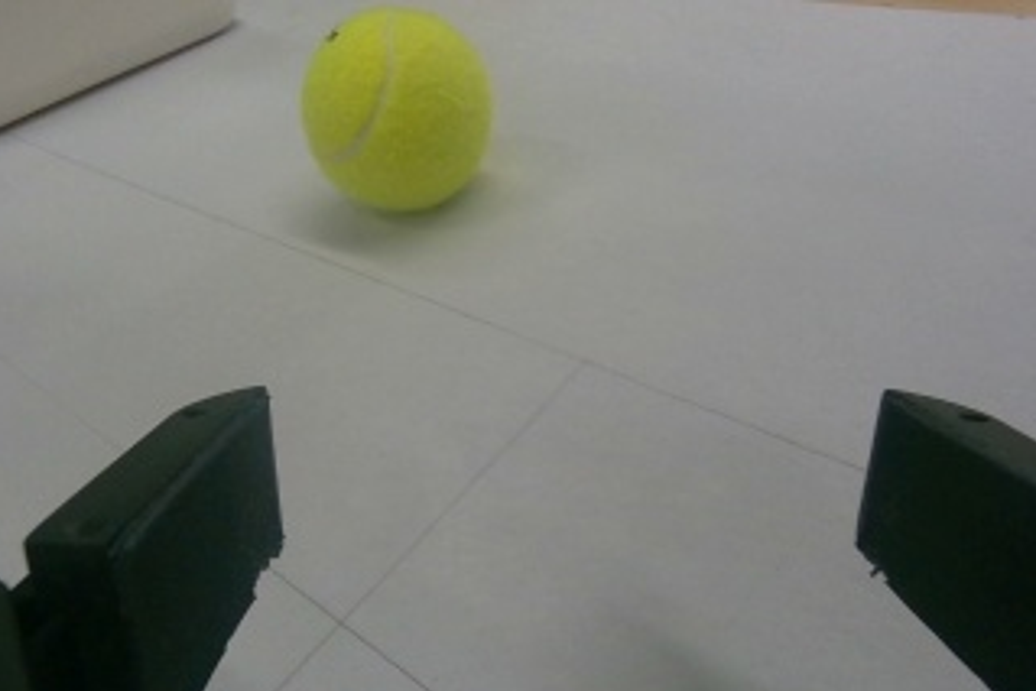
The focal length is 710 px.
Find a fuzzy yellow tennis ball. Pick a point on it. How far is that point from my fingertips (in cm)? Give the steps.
Where the fingertips would meet: pixel (558, 430), depth ≈ 11.2 cm
Fuzzy yellow tennis ball: pixel (394, 89), depth ≈ 21.8 cm
Ahead = object depth − fingertip depth = 21.8 − 11.2 = 10.6 cm
Right of the fingertips ≈ -4.2 cm
Down from the fingertips ≈ -9.9 cm
Distance = √(ahead² + right² + down²) = √(10.6² + (-4.2)² + (-9.9)²) = 15.1 cm
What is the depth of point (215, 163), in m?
0.32
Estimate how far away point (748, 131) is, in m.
0.28
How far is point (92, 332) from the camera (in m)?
0.23
